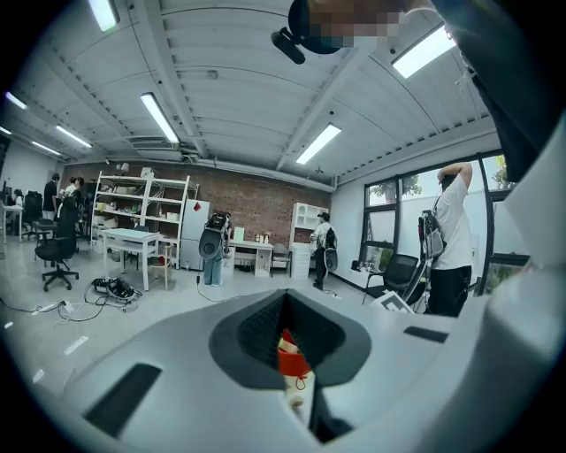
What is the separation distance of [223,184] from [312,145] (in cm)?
230.6

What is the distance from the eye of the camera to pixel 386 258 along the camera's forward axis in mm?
2302

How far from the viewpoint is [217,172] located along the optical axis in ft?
9.961

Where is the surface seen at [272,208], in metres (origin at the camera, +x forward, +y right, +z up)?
(3.444, -0.299, 0.442)

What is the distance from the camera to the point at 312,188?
149.73 inches

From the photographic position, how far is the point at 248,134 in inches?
86.11

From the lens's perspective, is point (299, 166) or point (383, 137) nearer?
point (383, 137)

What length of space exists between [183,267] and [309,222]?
320.8 cm

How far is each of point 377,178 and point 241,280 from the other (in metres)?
3.664

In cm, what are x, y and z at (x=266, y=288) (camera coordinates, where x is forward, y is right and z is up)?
(225.4, -31.7, -114.7)

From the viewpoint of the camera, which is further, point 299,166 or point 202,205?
point 299,166

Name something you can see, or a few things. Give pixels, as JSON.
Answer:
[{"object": "red block", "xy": [290, 361]}]

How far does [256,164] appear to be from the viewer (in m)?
3.444

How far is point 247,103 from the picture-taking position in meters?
1.463

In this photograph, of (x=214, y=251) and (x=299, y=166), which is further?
(x=299, y=166)

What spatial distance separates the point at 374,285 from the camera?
2.251 meters

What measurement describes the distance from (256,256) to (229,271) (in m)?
0.678

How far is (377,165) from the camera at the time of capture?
235.1 centimetres
